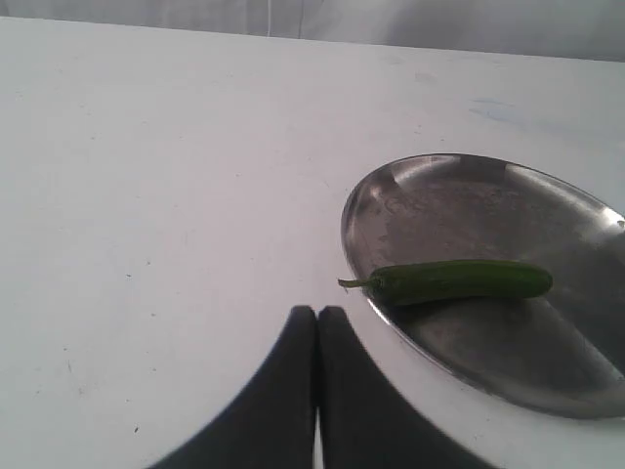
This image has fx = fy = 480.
Give me the width of the vegetable, please. (Unit: inches) No need to be exact. Reply in plain English.
I'd put it at 1 inch.
Measure longest side of the vegetable. (Unit: inches) No need to be exact. Reply in plain English.
Somewhere around 5 inches.
distance from camera to the vegetable? (Unit: inches) No need to be exact. Reply in plain English.
The camera is 12 inches from the vegetable.
How far off is the plate from whoever took this picture? (Unit: inches) No need to be exact. Reply in plain English.
Roughly 11 inches.
